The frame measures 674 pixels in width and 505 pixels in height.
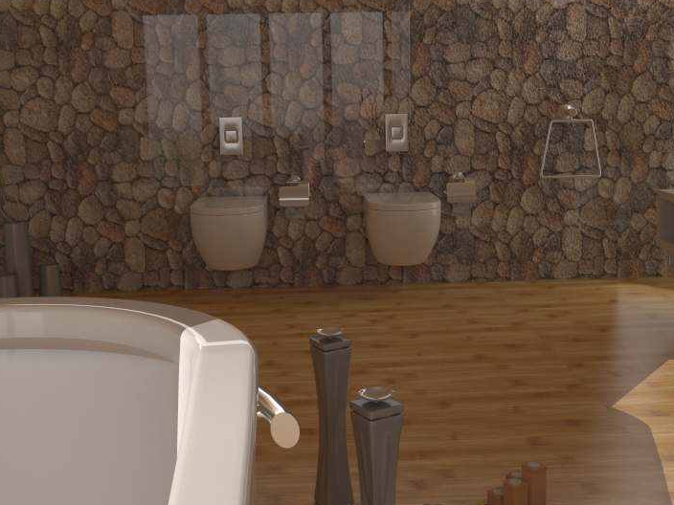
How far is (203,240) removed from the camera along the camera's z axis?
13.6ft

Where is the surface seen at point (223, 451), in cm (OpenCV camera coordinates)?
(-13, 23, 99)

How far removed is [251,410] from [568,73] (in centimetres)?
385

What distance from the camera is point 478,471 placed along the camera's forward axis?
7.79 feet

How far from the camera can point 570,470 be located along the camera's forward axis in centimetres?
237

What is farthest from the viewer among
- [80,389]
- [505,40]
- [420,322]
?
[505,40]

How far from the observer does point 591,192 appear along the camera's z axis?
4609 mm

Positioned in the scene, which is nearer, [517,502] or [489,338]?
[517,502]

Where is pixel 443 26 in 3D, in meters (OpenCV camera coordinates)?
(0.56, -1.19, 4.42)

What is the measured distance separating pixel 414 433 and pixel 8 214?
2.85 meters

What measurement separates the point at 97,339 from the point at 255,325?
2482 millimetres

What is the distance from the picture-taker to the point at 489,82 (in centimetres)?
449

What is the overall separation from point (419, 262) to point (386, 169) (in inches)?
22.2

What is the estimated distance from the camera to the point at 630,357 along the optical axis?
10.9 feet

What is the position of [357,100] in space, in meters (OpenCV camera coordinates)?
(0.11, -0.81, 4.48)

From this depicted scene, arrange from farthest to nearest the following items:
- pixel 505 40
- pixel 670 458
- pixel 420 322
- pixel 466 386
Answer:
pixel 505 40 > pixel 420 322 > pixel 466 386 > pixel 670 458

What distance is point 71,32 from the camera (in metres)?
4.37

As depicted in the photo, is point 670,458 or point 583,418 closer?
point 670,458

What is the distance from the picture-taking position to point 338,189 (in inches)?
180

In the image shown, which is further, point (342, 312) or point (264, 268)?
point (264, 268)

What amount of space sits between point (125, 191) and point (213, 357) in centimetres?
353

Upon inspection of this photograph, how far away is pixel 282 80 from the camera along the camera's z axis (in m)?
4.45

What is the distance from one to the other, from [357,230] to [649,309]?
1.54 m
